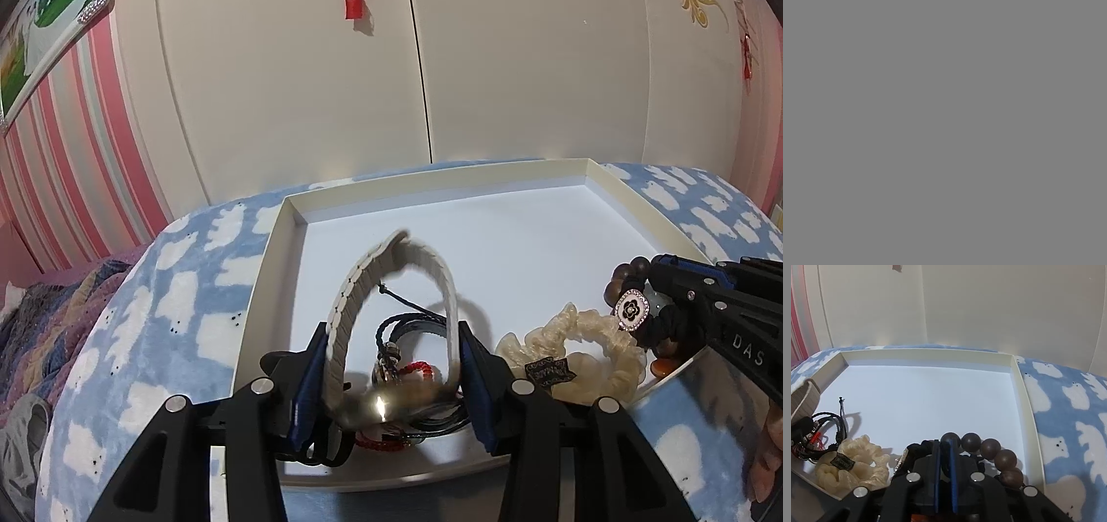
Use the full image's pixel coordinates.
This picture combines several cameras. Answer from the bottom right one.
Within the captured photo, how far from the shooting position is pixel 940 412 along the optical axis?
20.5cm

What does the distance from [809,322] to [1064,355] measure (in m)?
1.722

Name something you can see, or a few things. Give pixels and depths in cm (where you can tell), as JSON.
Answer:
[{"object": "black scrunchie", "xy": [920, 449], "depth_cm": 12.6}, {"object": "blue blanket", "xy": [1097, 417]}]

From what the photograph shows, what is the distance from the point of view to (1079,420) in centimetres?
18.4

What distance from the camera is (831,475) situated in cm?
10.1

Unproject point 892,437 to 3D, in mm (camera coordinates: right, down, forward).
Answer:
(-61, 48, 175)

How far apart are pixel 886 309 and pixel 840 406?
24.2 centimetres

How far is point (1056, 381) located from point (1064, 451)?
144 mm

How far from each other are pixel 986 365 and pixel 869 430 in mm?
195

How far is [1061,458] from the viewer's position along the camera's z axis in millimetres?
146

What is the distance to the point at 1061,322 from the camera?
0.898ft

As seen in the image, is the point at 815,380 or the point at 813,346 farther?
the point at 813,346

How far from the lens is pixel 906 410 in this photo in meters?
0.208

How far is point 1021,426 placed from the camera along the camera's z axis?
18.0 cm

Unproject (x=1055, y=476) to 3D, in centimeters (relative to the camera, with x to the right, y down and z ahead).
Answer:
(10.6, 8.0, 13.0)

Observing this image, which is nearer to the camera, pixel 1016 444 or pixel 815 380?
pixel 1016 444

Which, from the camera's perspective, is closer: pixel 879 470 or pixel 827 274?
pixel 879 470

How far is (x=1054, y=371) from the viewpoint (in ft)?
0.910
